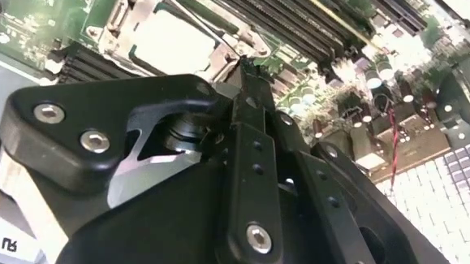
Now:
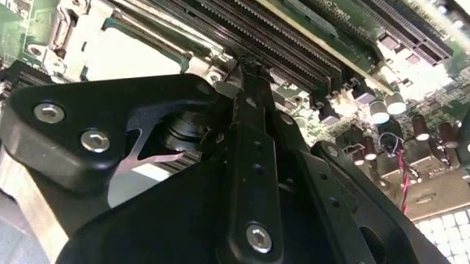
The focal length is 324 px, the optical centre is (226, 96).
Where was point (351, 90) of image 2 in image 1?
[350, 58]
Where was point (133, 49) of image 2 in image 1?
[177, 28]
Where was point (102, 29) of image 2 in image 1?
[154, 12]
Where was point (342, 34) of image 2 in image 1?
[343, 11]
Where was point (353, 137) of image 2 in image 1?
[352, 103]
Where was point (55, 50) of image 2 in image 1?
[111, 31]
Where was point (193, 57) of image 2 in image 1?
[225, 34]
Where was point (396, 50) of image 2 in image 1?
[385, 26]
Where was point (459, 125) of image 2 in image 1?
[437, 91]
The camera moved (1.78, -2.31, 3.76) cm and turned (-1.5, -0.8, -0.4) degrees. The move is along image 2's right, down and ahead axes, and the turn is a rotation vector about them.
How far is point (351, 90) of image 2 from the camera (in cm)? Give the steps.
Same point in image 1: (350, 58)
Lens distortion: small
Corrected for the turn = (350, 58) rotated by (1.5, 0.8, 0.4) degrees = (356, 50)
Disparity in y = 50 - 90 = -40 px
Pixels from centre = 50 - 96 = -46 px
Depth = (focal length × move down - pixels from centre × move ahead) / disparity = (324 × (-2.31) - (-46) × 3.76) / (-40) = (-748.44 - (-172.96)) / (-40) = -575.48 / (-40) = 14.4 cm
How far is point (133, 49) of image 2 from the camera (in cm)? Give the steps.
Same point in image 1: (177, 28)
Lens distortion: small
Corrected for the turn = (177, 28) rotated by (1.5, 0.8, 0.4) degrees = (182, 19)
Disparity in x = 182 - 133 = 49 px
Pixels from centre = 182 - 226 = -44 px
Depth = (focal length × move right - pixels from centre × move ahead) / disparity = (324 × 1.78 - (-44) × 3.76) / 49 = (576.72 - (-165.44)) / 49 = 742.16 / 49 = 15.1 cm
